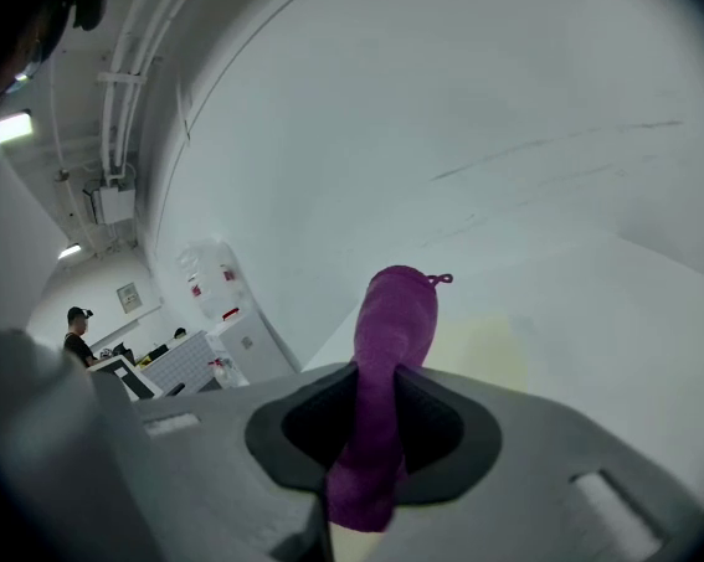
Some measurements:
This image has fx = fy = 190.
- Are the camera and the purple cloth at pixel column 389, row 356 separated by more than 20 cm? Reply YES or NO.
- NO
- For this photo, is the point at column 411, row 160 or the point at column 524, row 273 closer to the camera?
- the point at column 524, row 273
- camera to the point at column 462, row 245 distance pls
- approximately 48.5 cm
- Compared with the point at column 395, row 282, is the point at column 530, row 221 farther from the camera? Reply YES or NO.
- YES
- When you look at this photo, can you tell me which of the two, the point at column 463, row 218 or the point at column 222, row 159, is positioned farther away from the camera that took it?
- the point at column 222, row 159
